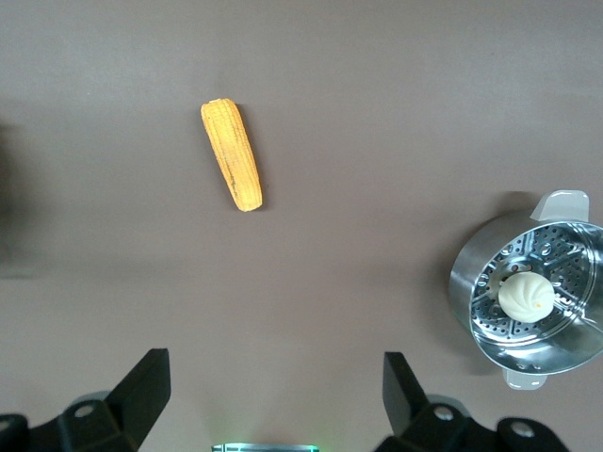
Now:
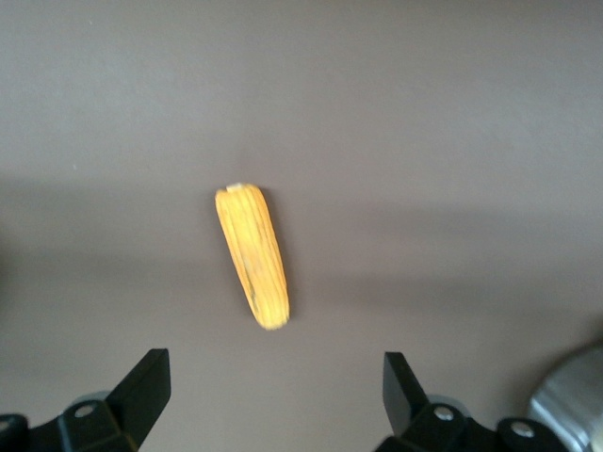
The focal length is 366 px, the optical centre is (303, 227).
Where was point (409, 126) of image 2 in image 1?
[345, 49]
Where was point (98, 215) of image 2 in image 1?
[109, 132]
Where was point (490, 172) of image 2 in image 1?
[408, 83]
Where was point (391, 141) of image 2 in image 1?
[332, 62]
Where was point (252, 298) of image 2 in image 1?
[233, 185]
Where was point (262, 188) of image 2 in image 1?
[237, 104]
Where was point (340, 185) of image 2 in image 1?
[296, 99]
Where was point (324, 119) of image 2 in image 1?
[280, 46]
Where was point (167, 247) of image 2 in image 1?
[165, 155]
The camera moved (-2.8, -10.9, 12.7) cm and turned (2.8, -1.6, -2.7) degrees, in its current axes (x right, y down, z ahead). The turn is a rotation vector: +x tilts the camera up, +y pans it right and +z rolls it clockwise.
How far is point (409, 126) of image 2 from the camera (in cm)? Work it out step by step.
Same point in image 1: (345, 49)
Lens distortion: small
With the camera's turn undone = (345, 49) rotated by (-2.8, 1.6, 2.7) degrees = (362, 72)
Parallax in y = 72 - 126 = -54 px
Pixels from centre = 72 - 227 = -155 px
Depth = (focal length * move down - pixels from centre * move ahead) / parallax = (366 * (-10.9) - (-155) * 12.7) / (-54) = (-3989.4 - (-1968.5)) / (-54) = -2020.9 / (-54) = 37.4 cm
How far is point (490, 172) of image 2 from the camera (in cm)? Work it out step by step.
Same point in image 1: (408, 83)
Lens distortion: small
With the camera's turn undone = (408, 83) rotated by (-2.8, 1.6, 2.7) degrees = (423, 107)
Parallax in x = 423 - 490 = -67 px
Pixels from centre = 423 - 303 = 120 px
Depth = (focal length * move right - pixels from centre * move ahead) / parallax = (366 * (-2.8) - 120 * 12.7) / (-67) = (-1024.8 - 1524) / (-67) = -2548.8 / (-67) = 38.0 cm
